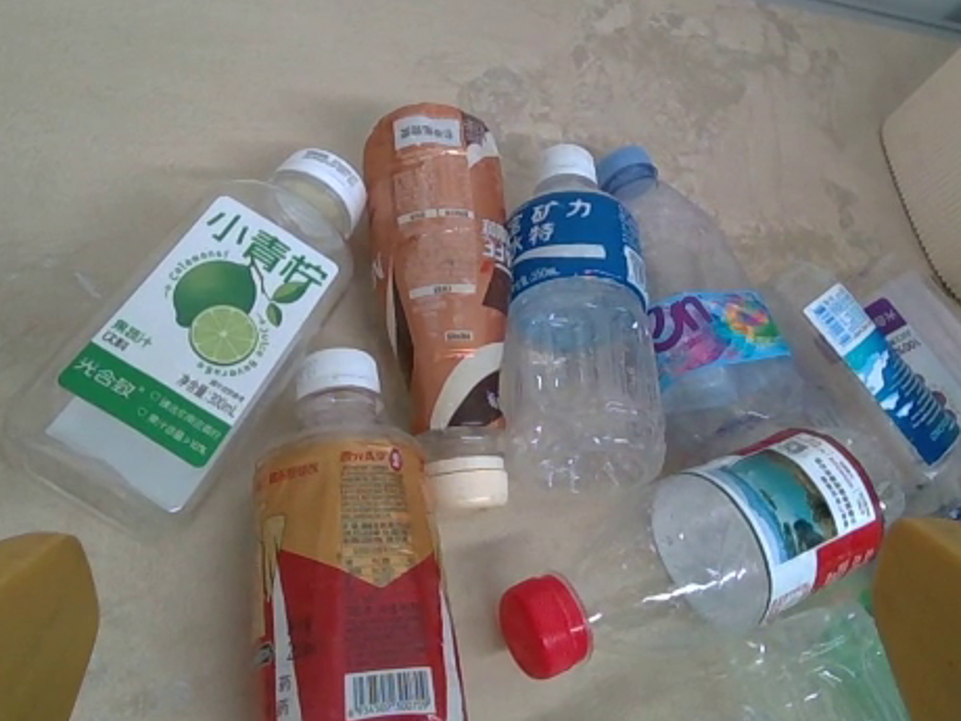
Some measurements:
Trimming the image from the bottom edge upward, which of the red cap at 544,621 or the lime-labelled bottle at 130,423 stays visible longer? the lime-labelled bottle
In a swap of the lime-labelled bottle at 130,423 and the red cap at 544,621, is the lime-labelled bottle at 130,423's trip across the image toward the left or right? right
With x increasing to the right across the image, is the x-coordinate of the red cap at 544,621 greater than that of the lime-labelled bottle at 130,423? yes
